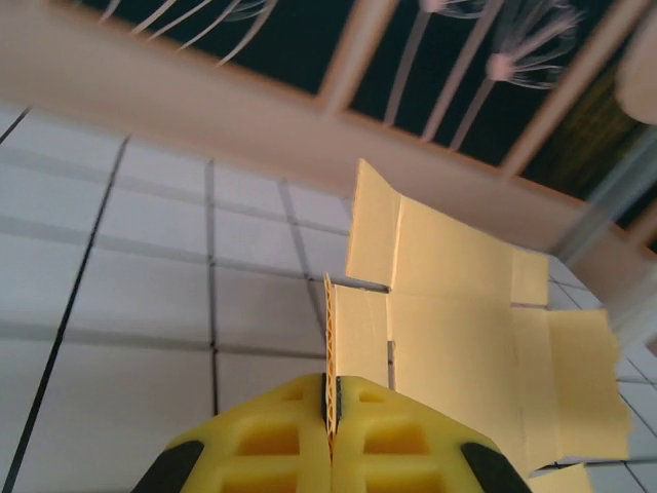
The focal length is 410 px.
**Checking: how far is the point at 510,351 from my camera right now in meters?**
0.202

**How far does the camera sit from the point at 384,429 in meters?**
0.071

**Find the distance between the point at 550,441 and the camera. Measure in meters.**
0.212

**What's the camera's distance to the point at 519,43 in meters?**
0.566

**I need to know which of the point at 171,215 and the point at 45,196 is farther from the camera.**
point at 171,215

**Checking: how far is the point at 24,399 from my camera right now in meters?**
0.223

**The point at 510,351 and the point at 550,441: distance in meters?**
0.057

